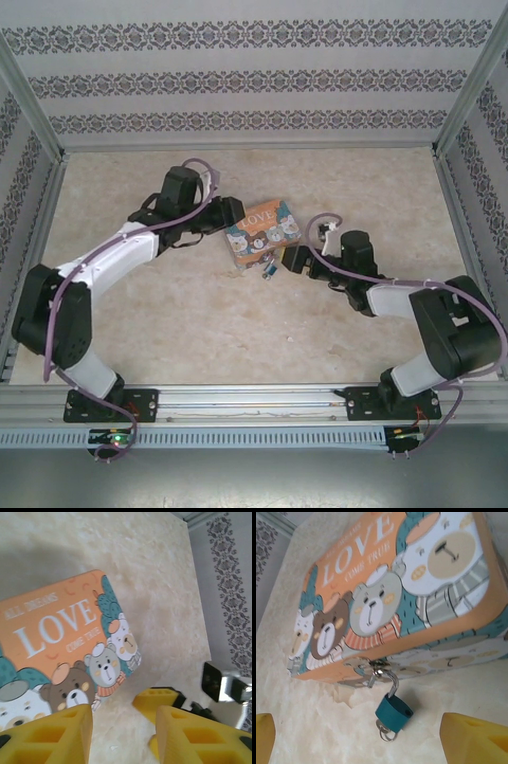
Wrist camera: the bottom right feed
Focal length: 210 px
* **finger-to-small teal padlock at column 393, row 712 gap:** 6.9 cm
